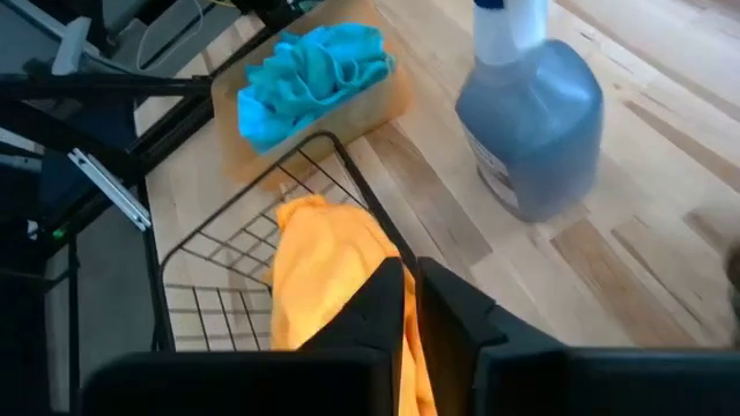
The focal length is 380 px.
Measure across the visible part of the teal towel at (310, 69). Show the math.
Physical span ≈ 20.9 cm
Endpoints: (238, 115), (376, 28)
Span in the image = sqrt((376 - 238)^2 + (115 - 28)^2) = 163 px
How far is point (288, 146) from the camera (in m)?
0.450
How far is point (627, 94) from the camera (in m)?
0.357
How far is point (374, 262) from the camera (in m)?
0.306
